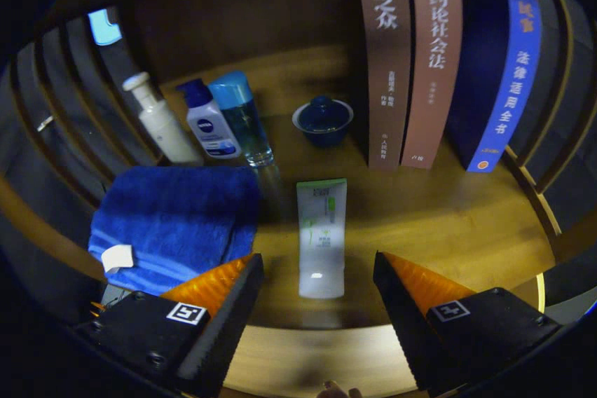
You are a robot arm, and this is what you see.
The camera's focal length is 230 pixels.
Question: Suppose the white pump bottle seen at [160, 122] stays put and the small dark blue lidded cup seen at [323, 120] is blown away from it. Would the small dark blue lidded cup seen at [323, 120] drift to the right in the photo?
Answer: Yes.

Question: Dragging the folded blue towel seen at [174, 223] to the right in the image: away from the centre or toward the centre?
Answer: Toward the centre.

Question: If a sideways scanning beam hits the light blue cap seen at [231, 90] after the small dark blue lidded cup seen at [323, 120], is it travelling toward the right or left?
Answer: Left.

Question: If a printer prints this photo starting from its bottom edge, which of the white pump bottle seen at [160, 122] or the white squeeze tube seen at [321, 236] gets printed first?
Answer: The white squeeze tube.

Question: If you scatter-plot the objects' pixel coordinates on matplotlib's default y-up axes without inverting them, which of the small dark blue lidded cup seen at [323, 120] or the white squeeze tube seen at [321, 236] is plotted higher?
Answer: The white squeeze tube.

